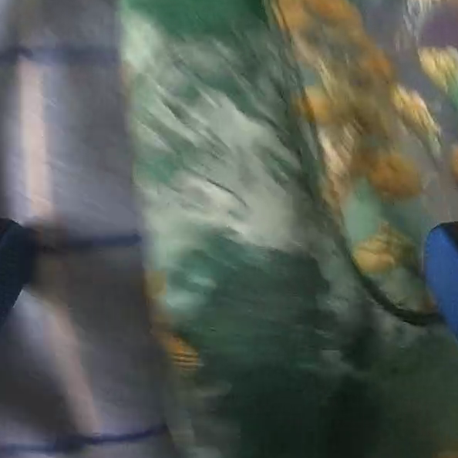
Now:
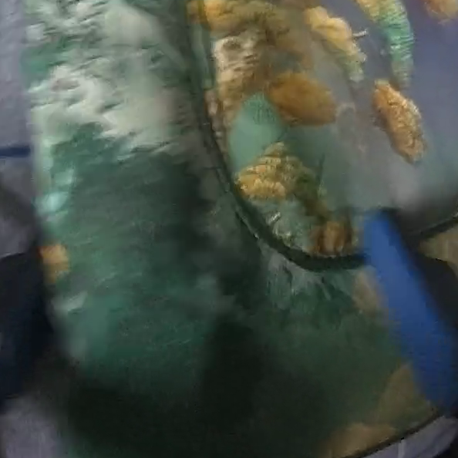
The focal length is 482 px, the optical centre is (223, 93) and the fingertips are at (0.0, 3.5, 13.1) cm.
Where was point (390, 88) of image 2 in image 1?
out of view
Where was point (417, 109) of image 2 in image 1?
out of view
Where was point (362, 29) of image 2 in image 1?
[436, 102]
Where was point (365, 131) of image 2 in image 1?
[448, 196]
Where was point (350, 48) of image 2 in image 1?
[428, 121]
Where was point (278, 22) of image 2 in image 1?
[369, 108]
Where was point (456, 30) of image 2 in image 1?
out of view
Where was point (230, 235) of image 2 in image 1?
[352, 308]
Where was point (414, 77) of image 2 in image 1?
out of view
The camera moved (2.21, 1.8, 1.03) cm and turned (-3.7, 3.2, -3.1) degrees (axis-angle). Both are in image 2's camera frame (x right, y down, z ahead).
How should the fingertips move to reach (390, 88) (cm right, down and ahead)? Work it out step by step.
In image 1: out of view, so can't triangulate
Depth by eye ≈ 16.6 cm
Right of the camera ≈ 6.0 cm
Down from the camera ≈ -0.2 cm
Offset = (right, down, depth) - fingertips = (6.0, -0.2, 16.6) - (0.0, 3.5, 13.1) = (6.0, -3.7, 3.5) cm
Would the fingertips close on that exact spot? no
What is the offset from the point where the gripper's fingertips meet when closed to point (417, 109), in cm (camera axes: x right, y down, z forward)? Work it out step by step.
In image 1: out of view, so can't triangulate
Depth by eye ≈ 16.9 cm
Right of the camera ≈ 7.2 cm
Down from the camera ≈ 0.6 cm
Offset = (right, down, depth) - fingertips = (7.2, 0.6, 16.9) - (0.0, 3.5, 13.1) = (7.2, -2.9, 3.8) cm
Would the fingertips close on that exact spot? no
